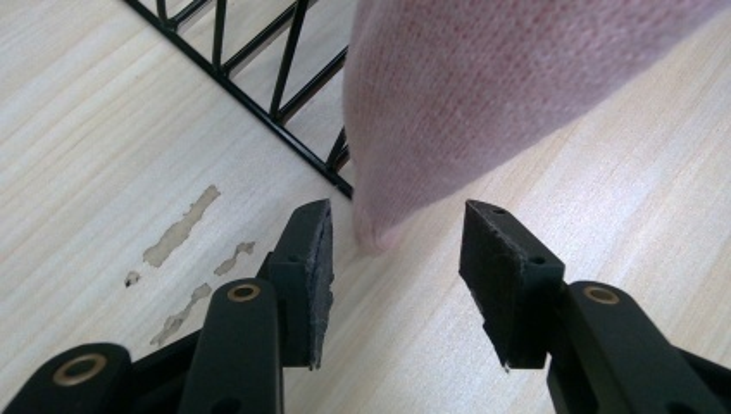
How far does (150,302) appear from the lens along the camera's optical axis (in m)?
0.14

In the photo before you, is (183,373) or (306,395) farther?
(306,395)

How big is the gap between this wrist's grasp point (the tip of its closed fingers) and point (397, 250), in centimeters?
4.4

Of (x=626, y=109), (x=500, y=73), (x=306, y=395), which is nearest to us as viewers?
(x=500, y=73)

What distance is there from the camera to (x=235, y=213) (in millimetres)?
154

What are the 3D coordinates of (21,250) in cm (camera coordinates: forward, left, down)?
(14.5, 13.4, 1.7)

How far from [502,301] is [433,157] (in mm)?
34

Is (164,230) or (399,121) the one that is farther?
(164,230)

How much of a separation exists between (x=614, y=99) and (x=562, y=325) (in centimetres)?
15.6

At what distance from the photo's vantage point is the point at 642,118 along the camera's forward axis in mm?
177

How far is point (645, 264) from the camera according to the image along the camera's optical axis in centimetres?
16.4

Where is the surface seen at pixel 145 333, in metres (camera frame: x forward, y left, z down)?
(0.143, 0.085, 0.049)

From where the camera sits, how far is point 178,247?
15.0 cm

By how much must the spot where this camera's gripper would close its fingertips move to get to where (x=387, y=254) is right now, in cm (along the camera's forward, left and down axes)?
(4.2, 0.1, 1.2)

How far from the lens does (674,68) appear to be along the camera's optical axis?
0.603ft

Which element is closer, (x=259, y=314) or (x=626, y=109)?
(x=259, y=314)

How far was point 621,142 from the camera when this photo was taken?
0.571 feet

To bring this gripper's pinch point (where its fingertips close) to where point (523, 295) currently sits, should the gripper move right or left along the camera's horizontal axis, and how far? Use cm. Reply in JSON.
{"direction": "right", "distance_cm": 2.1}

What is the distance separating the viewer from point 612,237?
165 mm

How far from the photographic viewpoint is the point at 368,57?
7.4 cm

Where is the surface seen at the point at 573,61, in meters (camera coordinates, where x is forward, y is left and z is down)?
(0.051, -0.029, -0.020)

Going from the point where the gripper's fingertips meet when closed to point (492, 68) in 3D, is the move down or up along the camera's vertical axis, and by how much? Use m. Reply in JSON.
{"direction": "up", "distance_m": 0.029}

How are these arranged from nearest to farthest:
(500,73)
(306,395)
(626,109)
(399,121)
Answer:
(500,73), (399,121), (306,395), (626,109)

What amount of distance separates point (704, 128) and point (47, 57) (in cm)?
30.2

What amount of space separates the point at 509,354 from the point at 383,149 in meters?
0.05

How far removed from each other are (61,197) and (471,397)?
18.3cm

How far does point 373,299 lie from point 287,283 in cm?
8.4
